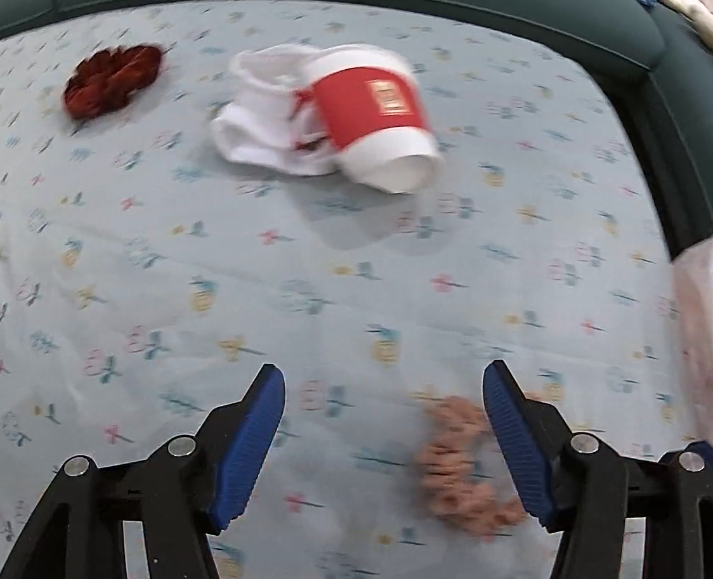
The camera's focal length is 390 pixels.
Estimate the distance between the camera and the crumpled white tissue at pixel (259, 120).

Its depth is about 0.221 m.

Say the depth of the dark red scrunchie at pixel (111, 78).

0.217 m.

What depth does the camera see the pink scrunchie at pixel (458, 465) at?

The depth is 0.163 m.

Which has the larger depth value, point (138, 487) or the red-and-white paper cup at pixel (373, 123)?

Farther: the red-and-white paper cup at pixel (373, 123)

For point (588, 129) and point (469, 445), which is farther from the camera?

Point (588, 129), I'd say.

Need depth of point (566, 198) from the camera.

0.242 m from the camera.

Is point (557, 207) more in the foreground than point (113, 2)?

Yes

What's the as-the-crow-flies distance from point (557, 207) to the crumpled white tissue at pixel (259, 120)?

0.205 m or so.

